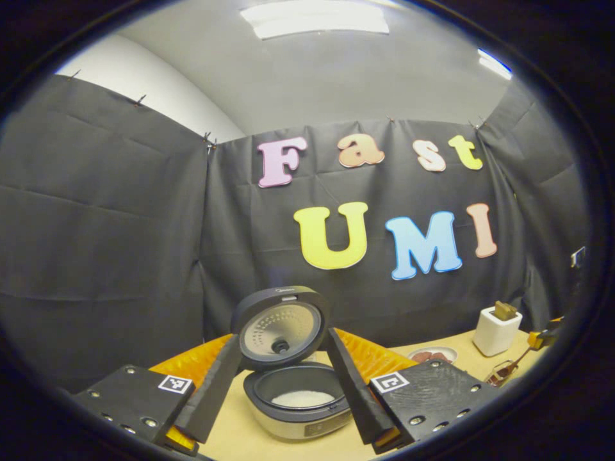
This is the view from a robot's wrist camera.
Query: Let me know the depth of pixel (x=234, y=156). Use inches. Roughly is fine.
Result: 46
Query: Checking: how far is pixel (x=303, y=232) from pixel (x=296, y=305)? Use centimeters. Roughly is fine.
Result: 56
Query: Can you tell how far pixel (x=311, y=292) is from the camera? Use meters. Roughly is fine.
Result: 0.41
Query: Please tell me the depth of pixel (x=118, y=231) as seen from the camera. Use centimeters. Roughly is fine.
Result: 54
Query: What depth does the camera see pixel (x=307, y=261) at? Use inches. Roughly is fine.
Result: 36
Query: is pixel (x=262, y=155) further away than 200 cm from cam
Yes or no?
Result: No.
